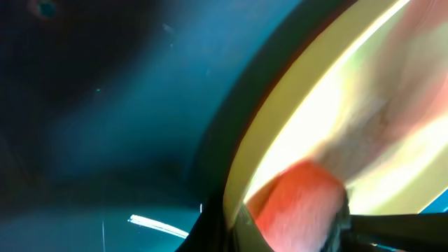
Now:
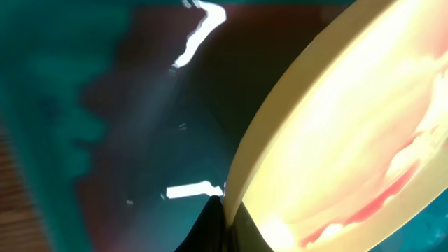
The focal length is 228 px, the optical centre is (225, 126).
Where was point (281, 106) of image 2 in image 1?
moved
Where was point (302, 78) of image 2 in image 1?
moved
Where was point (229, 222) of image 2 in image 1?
on the gripper
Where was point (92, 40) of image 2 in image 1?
out of view
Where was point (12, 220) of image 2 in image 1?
out of view
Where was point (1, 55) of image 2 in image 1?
out of view
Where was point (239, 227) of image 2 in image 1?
on the gripper
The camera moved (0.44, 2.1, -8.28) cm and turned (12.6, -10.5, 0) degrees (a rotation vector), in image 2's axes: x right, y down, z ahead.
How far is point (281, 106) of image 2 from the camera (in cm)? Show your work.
In image 1: it moved, so can't triangulate
Estimated depth ≈ 7.1 cm
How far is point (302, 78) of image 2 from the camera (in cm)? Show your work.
In image 1: it moved, so can't triangulate
Estimated depth ≈ 6.9 cm
